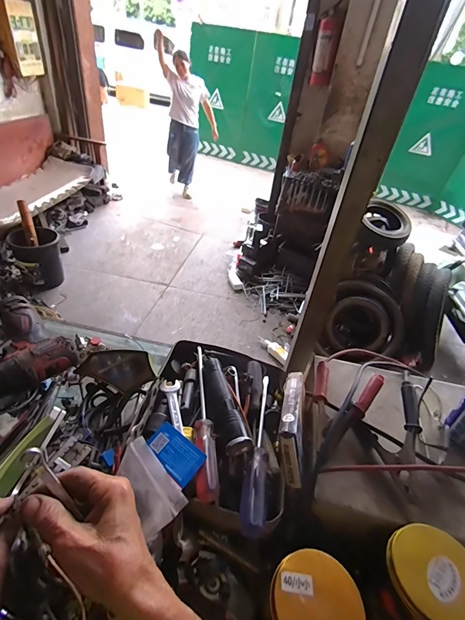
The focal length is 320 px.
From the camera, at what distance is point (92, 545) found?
0.775ft

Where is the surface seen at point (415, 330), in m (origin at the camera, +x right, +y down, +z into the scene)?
(1.257, 0.141, 2.259)

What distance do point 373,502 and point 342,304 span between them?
1.942 meters

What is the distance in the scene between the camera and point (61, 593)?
0.306 metres

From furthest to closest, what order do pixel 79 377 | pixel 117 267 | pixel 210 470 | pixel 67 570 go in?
pixel 117 267, pixel 79 377, pixel 210 470, pixel 67 570

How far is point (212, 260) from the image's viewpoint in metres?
2.903

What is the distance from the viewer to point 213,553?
351 mm

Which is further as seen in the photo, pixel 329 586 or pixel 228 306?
pixel 228 306

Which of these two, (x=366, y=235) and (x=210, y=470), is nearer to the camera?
(x=210, y=470)

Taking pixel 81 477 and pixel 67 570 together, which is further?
pixel 81 477

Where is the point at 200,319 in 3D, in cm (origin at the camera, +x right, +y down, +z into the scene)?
(-23.0, 7.1, 232.3)

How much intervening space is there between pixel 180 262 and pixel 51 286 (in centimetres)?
102.4

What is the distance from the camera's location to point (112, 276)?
2582 millimetres

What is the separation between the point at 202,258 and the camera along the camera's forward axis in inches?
114.34

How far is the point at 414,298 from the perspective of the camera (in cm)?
217.6

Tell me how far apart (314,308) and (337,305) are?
179.3 cm

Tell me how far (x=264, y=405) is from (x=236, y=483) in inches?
4.61

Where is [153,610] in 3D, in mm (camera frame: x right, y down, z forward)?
(-58, 220, 230)

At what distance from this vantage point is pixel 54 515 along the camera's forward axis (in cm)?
25.2

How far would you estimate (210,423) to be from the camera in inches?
16.01

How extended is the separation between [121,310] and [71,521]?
6.839ft

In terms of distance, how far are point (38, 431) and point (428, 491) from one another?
47.5 cm

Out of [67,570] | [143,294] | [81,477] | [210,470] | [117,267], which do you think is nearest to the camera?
[67,570]
